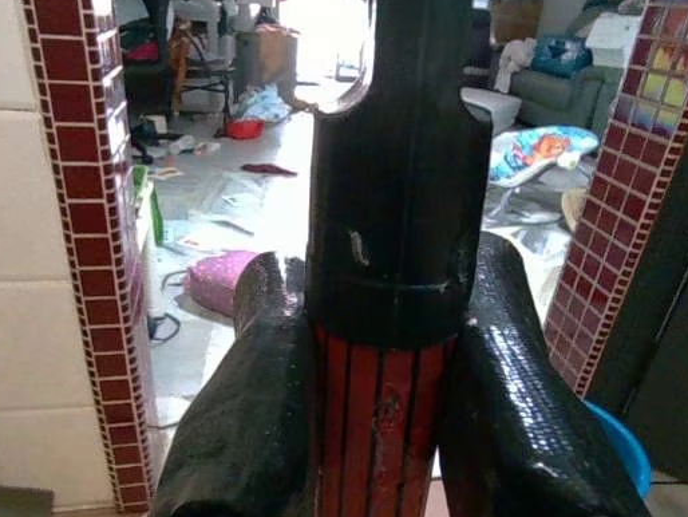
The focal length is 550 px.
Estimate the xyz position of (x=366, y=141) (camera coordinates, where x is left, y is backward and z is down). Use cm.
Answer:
(-0.3, -6.4, -1.4)

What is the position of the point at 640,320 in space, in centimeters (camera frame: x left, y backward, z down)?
(-55.2, -101.5, 11.6)

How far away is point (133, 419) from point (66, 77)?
1.724ft

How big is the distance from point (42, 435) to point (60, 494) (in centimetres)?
13.2

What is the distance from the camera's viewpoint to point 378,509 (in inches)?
3.51

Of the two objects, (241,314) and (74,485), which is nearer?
(241,314)

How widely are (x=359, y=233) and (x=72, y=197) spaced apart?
28.09 inches

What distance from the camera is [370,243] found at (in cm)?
6.6

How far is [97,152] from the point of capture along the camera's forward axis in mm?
663

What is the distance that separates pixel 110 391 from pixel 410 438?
0.855 metres

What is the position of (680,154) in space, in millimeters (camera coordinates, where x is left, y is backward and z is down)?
(-532, -868, -164)

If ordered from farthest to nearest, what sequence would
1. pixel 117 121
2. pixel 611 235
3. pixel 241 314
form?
pixel 611 235 > pixel 117 121 > pixel 241 314

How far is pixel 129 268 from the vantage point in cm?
78.6

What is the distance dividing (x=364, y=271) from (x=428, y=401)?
23 mm

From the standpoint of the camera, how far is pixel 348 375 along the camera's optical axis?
0.076 m

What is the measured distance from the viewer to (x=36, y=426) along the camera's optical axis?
0.851m

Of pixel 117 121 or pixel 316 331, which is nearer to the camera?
pixel 316 331

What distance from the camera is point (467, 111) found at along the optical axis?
6.4 centimetres

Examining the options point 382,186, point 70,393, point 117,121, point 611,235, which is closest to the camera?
point 382,186

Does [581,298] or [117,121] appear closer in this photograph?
[117,121]

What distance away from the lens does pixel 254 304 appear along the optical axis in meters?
0.082

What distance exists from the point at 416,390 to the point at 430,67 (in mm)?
42

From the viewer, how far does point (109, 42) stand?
0.650 metres
